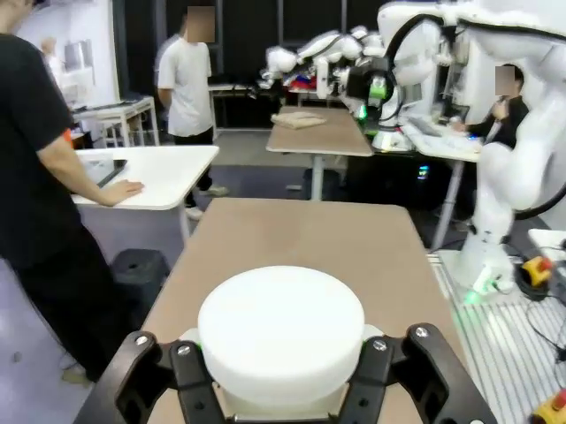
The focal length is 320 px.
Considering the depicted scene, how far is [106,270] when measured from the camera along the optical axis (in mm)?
1053

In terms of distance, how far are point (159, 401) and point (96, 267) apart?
0.749 m

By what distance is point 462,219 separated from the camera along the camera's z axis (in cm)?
239.4

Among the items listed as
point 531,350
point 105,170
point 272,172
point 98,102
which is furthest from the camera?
point 98,102

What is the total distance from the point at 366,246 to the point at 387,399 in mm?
408

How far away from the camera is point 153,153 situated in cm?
138.6

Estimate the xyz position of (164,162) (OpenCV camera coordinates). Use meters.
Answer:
(-0.500, -0.238, 1.291)

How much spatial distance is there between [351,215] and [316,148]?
3.051ft

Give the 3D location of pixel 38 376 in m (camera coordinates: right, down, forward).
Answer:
(-1.307, 0.854, 1.197)

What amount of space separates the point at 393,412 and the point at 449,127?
7.918ft

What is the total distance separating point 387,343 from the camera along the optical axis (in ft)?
0.360

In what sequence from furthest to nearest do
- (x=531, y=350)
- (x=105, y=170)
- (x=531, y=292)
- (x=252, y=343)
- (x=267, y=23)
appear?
(x=267, y=23) > (x=105, y=170) > (x=531, y=292) > (x=531, y=350) > (x=252, y=343)

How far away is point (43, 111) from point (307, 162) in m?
3.204

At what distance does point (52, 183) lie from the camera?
786 millimetres

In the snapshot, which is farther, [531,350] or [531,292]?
[531,292]

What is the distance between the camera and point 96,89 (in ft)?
14.775

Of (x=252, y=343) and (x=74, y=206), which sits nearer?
(x=252, y=343)

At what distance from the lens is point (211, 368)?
9.5 cm

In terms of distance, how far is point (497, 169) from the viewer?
2.098 feet

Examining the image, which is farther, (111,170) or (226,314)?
(111,170)

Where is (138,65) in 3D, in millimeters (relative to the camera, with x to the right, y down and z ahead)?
(-2427, -2573, 4612)

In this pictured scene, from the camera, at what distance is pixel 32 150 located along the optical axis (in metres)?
0.681

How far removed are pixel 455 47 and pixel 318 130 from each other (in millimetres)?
3356
